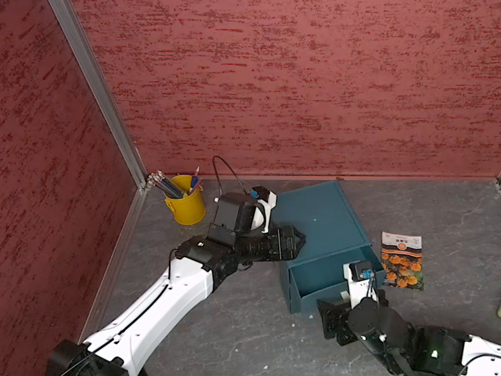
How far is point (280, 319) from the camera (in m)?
0.93
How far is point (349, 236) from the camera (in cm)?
82.3
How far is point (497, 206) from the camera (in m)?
1.20
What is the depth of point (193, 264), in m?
0.56
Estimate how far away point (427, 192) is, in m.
1.20
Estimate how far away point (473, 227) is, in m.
1.13
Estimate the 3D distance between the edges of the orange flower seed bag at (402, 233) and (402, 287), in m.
0.16
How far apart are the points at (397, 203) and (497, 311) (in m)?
0.41
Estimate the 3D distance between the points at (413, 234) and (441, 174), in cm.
29.0
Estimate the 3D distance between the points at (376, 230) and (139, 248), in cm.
67.5
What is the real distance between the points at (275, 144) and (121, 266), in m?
0.56
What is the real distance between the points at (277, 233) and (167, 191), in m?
0.46
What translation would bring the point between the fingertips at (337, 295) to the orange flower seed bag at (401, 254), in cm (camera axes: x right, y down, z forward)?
20.3, -5.1, 30.0
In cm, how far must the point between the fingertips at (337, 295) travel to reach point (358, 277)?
13.5
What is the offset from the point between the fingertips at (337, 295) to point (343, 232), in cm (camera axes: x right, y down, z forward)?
1.9, -12.2, 6.4
